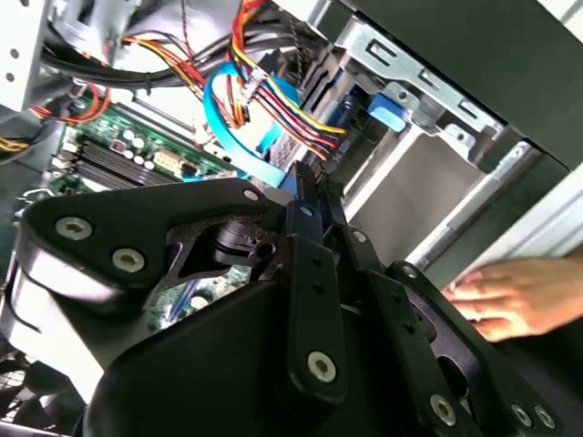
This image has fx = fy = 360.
is pixel column 565, row 266 closer than 60 centimetres to the camera

yes

Looking at this photo, what's the depth of pixel column 146, row 257?

7.1 centimetres

Which is nearer in depth, pixel column 158, row 85 or pixel column 112, row 269?

pixel column 112, row 269

Not the pixel distance, the real one: how far is pixel column 202, row 137 from pixel column 565, row 266?

41.5 centimetres

How far does the camera sit from pixel column 147, row 132?

30.6 centimetres

How far from pixel column 146, row 257 is pixel column 112, row 269?

0.7 centimetres

